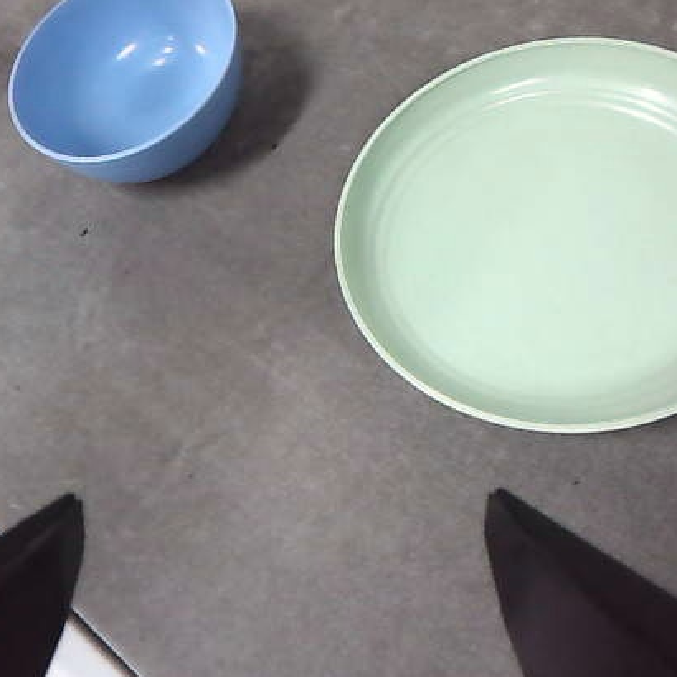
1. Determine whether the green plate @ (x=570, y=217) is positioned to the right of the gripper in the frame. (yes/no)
Yes.
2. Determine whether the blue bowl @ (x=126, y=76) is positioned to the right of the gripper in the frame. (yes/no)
No.
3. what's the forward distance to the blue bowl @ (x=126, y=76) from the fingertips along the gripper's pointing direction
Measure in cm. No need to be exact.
39 cm ahead.
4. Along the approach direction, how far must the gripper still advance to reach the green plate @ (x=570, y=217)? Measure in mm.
The green plate @ (x=570, y=217): 248 mm.
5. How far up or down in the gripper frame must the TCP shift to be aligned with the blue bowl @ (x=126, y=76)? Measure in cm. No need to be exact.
Move the gripper 6 cm up.
